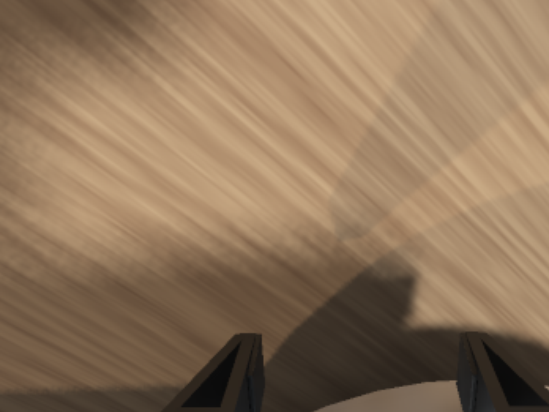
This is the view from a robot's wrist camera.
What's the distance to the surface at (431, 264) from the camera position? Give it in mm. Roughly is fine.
157 millimeters
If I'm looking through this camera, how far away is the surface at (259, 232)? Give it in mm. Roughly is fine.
148 millimeters
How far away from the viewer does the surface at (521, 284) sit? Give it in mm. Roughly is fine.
163 millimeters
